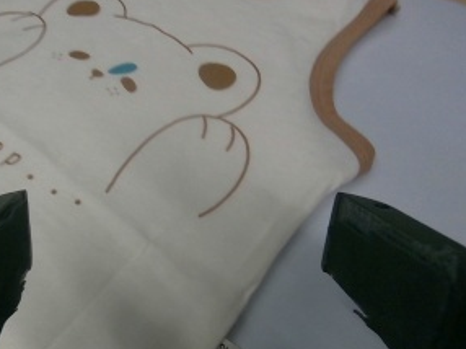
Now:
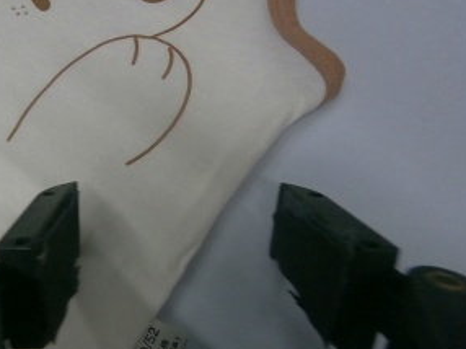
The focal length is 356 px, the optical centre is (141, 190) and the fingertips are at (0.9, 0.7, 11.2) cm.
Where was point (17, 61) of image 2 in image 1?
[112, 130]
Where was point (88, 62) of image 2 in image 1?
[167, 135]
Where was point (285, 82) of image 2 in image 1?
[326, 158]
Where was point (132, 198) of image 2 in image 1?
[203, 243]
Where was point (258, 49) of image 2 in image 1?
[303, 131]
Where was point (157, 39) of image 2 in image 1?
[221, 119]
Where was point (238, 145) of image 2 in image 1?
[288, 207]
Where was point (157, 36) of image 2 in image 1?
[221, 117]
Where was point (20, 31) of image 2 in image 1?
[113, 108]
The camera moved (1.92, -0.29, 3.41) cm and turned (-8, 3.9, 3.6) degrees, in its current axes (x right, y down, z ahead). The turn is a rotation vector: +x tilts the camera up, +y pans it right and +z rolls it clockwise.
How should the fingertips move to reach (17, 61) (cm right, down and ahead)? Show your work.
In image 1: (112, 130)
Lens distortion: small
With the camera's turn undone = (112, 130) rotated by (8, -3.9, -3.6) degrees = (81, 79)
Disparity in x = 81 - 17 = 64 px
Pixels from centre = 81 - 141 = -60 px
Depth = (focal length · move right - pixels from centre · move ahead) / disparity = (356 · 1.92 - (-60) · 3.41) / 64 = (683.52 - (-204.6)) / 64 = 888.12 / 64 = 13.9 cm
Right of the camera = (x - centre x) · depth / focal length = (17 - 141) · 13.9 / 356 = -4.8 cm
Down from the camera = (y - centre y) · depth / focal length = (61 - 190) · 13.9 / 356 = -5.0 cm
Offset = (right, down, depth) - fingertips = (-4.8, -5.0, 13.9) - (0.9, 0.7, 11.2) = (-5.7, -5.7, 2.7) cm
Would the fingertips close on that exact spot? no
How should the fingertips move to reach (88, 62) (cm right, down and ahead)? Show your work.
In image 1: (167, 135)
Lens distortion: small
With the camera's turn undone = (167, 135) rotated by (8, -3.9, -3.6) degrees = (138, 82)
Disparity in x = 138 - 88 = 50 px
Pixels from centre = 138 - 141 = -3 px
Depth = (focal length · move right - pixels from centre · move ahead) / disparity = (356 · 1.92 - (-3) · 3.41) / 50 = (683.52 - (-10.23)) / 50 = 693.75 / 50 = 13.9 cm
Right of the camera = (x - centre x) · depth / focal length = (88 - 141) · 13.9 / 356 = -2.1 cm
Down from the camera = (y - centre y) · depth / focal length = (62 - 190) · 13.9 / 356 = -5.0 cm
Offset = (right, down, depth) - fingertips = (-2.1, -5.0, 13.9) - (0.9, 0.7, 11.2) = (-3.0, -5.7, 2.7) cm
Would the fingertips close on that exact spot? no
